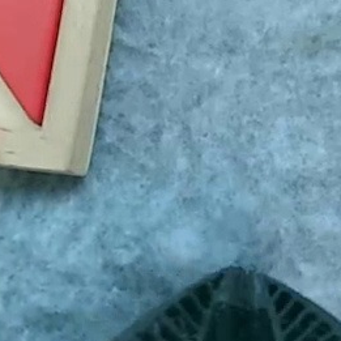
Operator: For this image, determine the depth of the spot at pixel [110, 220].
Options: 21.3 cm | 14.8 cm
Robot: 14.8 cm
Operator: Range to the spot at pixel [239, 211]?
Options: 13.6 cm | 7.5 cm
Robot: 13.6 cm
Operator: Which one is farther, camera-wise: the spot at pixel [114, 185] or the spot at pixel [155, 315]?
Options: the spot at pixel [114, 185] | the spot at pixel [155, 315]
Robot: the spot at pixel [114, 185]
